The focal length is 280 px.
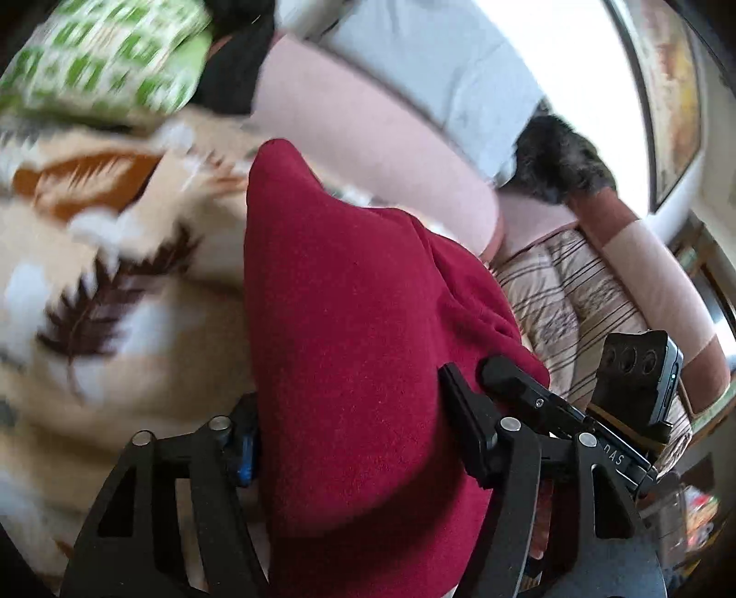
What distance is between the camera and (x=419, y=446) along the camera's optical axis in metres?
0.086

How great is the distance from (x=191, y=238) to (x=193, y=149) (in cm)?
16.5

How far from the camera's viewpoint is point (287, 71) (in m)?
0.308

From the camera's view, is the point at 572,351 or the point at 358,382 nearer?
the point at 358,382

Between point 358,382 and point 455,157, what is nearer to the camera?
point 358,382

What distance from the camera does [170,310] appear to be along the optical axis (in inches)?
6.53

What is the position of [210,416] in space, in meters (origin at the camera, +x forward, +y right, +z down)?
(0.142, -0.092, 0.068)

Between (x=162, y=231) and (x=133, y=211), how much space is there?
3.8 cm

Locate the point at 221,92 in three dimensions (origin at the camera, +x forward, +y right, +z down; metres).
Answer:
(0.267, -0.191, -0.283)

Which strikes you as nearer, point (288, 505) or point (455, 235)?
point (288, 505)

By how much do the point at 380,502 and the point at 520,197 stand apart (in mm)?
965

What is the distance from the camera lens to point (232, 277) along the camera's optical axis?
8.41 inches

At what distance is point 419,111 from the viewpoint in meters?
0.495

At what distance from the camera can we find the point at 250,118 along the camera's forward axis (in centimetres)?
31.4

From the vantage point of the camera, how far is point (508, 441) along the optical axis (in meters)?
0.069

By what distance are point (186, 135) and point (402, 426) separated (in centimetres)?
40.1

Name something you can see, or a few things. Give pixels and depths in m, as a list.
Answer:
- pink pillow (368, 138): 0.416 m
- dark red fleece garment (350, 331): 0.097 m

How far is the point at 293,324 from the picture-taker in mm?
95
